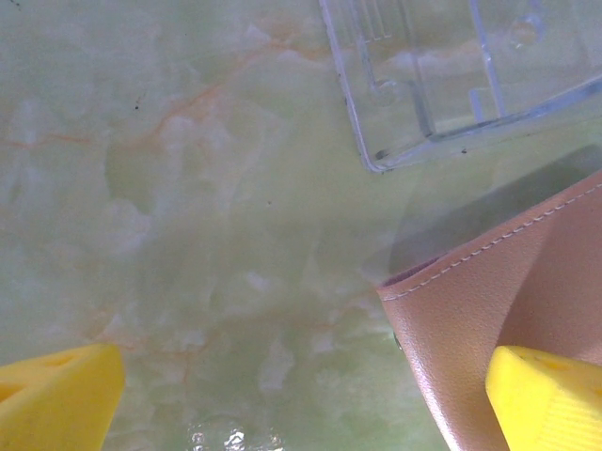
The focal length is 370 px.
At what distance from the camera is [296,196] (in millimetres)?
101

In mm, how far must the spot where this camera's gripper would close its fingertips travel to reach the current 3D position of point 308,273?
17

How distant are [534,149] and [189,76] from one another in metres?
0.098

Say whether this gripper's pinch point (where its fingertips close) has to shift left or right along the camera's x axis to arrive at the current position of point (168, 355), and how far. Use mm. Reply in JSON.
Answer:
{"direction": "left", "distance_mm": 37}

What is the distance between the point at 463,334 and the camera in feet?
0.304

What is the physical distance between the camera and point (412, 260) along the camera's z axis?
10.2cm

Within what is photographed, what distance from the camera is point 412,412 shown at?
0.333 feet

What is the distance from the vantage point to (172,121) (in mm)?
100

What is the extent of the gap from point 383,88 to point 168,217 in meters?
0.068

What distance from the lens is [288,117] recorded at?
10.1 centimetres

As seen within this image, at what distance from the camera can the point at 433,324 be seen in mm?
93

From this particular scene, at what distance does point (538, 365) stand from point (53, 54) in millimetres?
141

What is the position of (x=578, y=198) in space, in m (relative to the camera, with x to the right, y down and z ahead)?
(0.071, -0.007, 0.094)

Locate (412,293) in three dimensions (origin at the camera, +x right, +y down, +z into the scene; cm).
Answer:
(2.8, 1.7, 9.3)

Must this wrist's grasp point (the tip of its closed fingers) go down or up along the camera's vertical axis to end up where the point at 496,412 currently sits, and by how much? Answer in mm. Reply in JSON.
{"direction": "down", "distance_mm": 17}

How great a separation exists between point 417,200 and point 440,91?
31 millimetres

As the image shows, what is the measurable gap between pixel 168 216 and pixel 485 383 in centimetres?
9.4

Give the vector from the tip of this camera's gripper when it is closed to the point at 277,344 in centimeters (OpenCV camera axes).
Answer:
(-0.7, 0.3, 0.5)

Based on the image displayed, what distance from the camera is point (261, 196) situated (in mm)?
100

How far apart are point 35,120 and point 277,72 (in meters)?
0.067

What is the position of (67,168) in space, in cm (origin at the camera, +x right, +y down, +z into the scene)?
(-6.3, -1.5, 9.9)

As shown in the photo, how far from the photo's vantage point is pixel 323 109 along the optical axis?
101 mm
